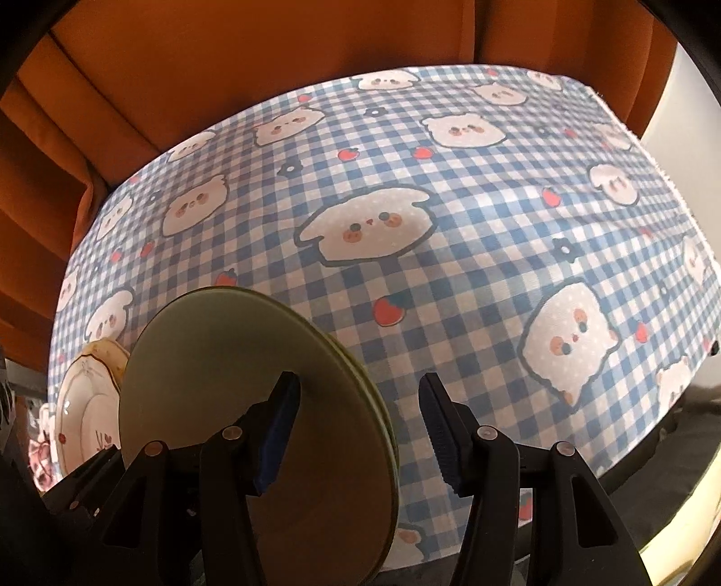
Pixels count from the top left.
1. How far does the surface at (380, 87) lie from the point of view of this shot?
12.8 inches.
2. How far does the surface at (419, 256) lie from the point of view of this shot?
8.2 inches.
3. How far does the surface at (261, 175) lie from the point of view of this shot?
10.7 inches.
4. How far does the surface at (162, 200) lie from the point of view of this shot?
11.6 inches.
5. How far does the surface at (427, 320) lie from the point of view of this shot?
7.4 inches.
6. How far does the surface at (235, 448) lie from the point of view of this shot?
2.6 inches.
